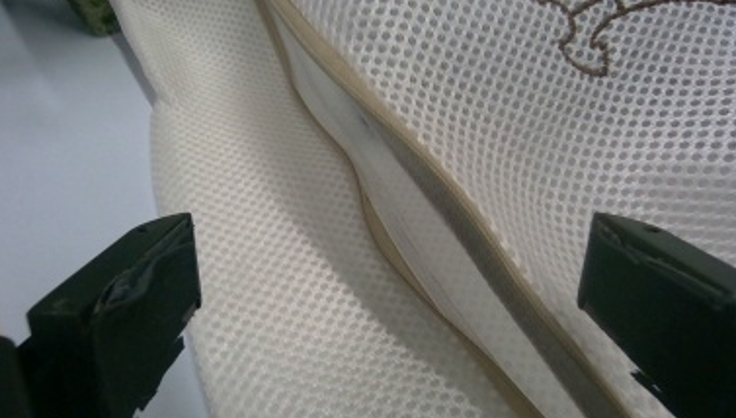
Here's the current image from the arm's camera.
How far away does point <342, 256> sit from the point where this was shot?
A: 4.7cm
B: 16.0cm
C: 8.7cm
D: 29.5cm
B: 16.0cm
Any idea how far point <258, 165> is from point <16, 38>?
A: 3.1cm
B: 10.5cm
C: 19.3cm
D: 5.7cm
C: 19.3cm
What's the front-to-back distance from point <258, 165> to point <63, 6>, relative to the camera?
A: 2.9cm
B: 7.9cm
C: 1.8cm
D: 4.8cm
B: 7.9cm
